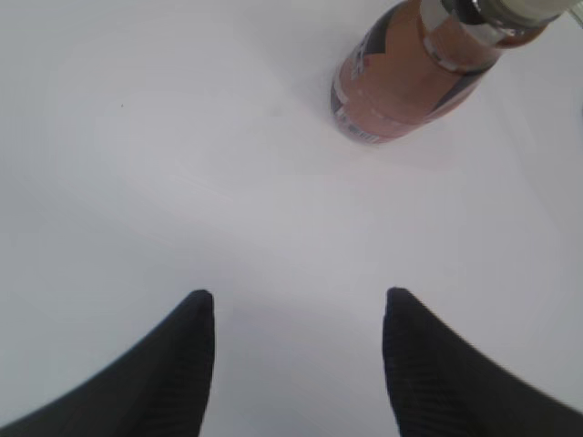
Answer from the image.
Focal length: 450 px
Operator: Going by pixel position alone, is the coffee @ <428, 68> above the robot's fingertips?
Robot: yes
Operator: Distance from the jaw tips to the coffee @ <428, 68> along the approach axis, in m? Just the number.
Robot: 0.088
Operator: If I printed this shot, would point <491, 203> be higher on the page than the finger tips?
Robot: yes
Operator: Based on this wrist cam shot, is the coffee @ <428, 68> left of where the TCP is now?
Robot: no
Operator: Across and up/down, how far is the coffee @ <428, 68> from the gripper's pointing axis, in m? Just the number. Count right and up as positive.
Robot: [0.052, 0.059]
